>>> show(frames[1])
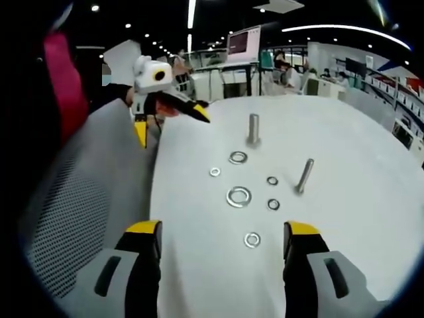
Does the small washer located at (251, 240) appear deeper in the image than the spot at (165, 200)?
no

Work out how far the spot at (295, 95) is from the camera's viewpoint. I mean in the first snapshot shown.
654 millimeters

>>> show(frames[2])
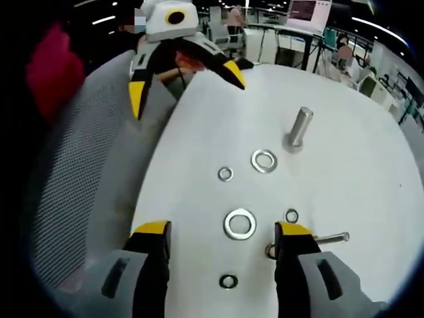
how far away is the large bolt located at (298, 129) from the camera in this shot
155 millimeters

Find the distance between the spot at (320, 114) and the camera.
230 millimeters

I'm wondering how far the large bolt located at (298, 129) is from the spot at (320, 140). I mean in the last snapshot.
83 millimeters

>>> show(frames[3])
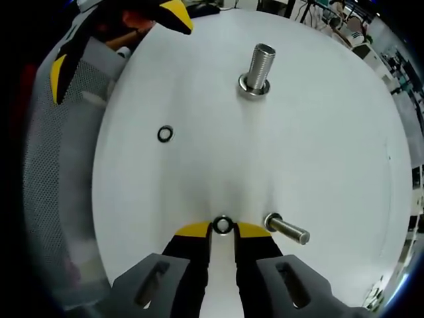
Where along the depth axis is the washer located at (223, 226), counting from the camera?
123 millimeters

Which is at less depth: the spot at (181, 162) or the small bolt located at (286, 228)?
the small bolt located at (286, 228)

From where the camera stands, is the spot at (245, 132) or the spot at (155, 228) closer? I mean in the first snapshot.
the spot at (155, 228)

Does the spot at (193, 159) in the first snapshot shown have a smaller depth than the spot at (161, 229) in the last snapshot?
no

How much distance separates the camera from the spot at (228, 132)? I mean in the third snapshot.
140 millimeters

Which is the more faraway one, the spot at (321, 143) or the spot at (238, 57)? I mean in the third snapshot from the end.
the spot at (238, 57)

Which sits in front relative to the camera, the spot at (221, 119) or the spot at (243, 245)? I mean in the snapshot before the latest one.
the spot at (243, 245)

